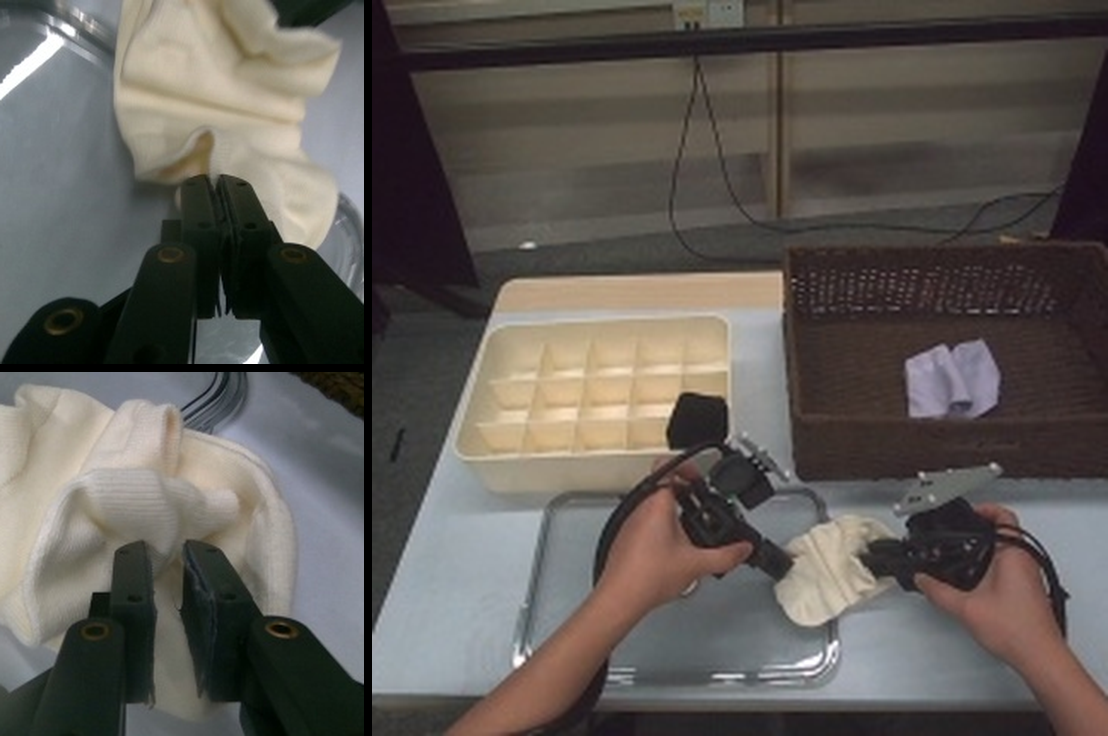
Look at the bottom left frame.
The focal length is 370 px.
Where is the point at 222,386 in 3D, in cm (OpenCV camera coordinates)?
(1.6, -6.7, 15.1)

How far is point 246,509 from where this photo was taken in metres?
0.104

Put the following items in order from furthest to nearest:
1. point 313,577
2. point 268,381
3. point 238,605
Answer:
point 268,381
point 313,577
point 238,605

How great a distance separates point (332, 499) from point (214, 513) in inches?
2.15

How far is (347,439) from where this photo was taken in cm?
14.3

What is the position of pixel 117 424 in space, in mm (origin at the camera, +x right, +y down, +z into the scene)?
(-19, -39, 108)

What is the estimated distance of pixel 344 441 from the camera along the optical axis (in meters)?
0.143

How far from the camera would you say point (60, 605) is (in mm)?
88

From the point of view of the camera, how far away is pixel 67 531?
8.6cm

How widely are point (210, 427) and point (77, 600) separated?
88mm

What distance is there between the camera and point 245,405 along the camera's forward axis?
150 millimetres

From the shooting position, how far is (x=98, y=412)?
122 mm

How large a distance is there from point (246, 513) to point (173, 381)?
0.082 m

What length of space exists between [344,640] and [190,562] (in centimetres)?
5.9

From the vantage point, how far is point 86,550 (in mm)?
89

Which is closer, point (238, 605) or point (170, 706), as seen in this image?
point (238, 605)

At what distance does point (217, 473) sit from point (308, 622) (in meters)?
0.052

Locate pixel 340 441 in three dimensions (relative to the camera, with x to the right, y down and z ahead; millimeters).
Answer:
(57, -41, 143)

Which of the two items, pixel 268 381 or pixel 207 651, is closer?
pixel 207 651

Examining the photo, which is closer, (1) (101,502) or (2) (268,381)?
(1) (101,502)

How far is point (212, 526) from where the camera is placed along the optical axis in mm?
101

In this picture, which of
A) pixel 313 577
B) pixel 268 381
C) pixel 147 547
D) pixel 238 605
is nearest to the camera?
pixel 238 605

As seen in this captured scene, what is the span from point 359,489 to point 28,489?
0.109 metres
